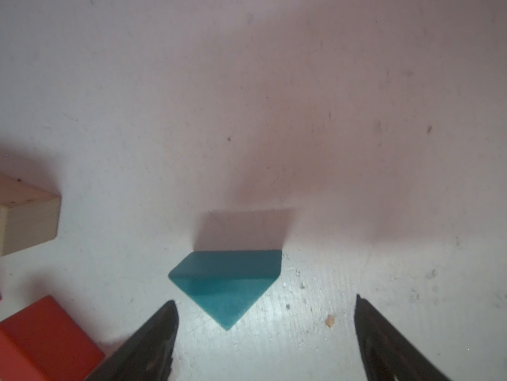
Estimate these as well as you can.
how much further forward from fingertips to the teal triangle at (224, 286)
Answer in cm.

1.1 cm

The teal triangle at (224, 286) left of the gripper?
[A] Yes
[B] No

[A]

